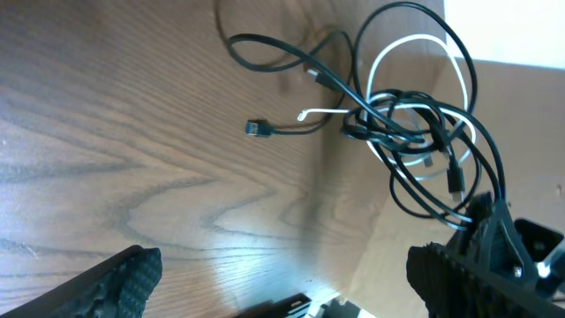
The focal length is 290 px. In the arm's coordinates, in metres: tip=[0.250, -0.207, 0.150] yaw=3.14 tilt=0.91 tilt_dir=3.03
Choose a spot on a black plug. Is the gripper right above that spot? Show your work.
Black plug: at (259, 128)
Spot straight below the gripper: (83, 130)
Gap right in the picture ≈ 0.150 m
Gap up in the picture ≈ -0.051 m
Picture right, in the arm's axes = (cos(yaw), sin(yaw)) = (cos(3.14), sin(3.14)) = (-1.000, 0.002)
Picture up, in the arm's axes = (-sin(yaw), cos(yaw)) = (-0.002, -1.000)
Move = gap right × picture right + gap up × picture up = 0.150 × (-1.000, 0.002) + (-0.051) × (-0.002, -1.000) = (-0.150, 0.051) m
Target = tip + move = (0.250, -0.207) + (-0.150, 0.051) = (0.100, -0.156) m
Length of the move = √((-0.150)² + 0.051²) = 0.158 m
Lined up (within 0.02 m)? 0.158 ≥ 0.02, so no
